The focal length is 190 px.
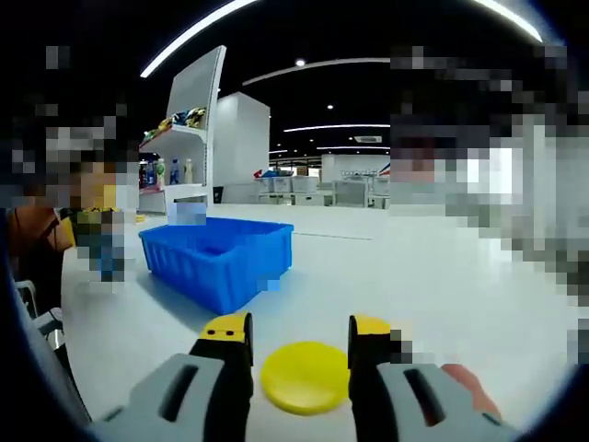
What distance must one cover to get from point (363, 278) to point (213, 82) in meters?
1.543

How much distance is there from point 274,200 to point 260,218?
1999mm

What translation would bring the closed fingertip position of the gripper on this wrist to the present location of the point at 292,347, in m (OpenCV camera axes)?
(-0.022, 0.050, 0.013)

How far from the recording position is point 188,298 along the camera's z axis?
0.208 meters

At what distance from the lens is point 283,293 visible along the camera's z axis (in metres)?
0.242

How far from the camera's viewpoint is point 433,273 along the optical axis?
0.886 feet

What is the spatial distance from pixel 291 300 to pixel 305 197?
237.9 cm

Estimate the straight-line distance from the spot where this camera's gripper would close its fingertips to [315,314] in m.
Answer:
0.084

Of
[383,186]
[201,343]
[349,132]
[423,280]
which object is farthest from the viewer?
[349,132]

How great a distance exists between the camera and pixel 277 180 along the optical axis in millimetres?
2678

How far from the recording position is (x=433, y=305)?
0.616ft

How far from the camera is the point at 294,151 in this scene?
474.6 centimetres

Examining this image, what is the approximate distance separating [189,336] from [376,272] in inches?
11.03

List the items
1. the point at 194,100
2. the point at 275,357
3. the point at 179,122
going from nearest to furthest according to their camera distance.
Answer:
the point at 275,357 < the point at 179,122 < the point at 194,100

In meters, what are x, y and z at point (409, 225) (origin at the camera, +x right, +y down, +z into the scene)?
(0.387, 0.008, 0.647)

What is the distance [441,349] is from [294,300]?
17.7 cm

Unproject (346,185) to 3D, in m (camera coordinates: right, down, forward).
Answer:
(0.514, -0.467, 2.359)

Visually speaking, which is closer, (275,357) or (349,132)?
(275,357)

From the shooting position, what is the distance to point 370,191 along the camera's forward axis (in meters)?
2.326

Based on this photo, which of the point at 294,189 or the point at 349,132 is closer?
the point at 294,189

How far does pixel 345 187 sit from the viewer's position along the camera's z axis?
93.49 inches

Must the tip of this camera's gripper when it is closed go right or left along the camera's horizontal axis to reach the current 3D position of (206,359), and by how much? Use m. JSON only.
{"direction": "left", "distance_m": 0.047}

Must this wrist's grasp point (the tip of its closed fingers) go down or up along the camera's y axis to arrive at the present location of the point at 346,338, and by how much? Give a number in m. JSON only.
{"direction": "down", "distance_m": 0.054}

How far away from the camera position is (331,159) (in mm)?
4577

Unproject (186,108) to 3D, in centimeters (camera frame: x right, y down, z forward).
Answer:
(-96.6, -93.3, 115.6)

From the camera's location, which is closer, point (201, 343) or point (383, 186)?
point (201, 343)

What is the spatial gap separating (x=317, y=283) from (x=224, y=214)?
0.764 metres
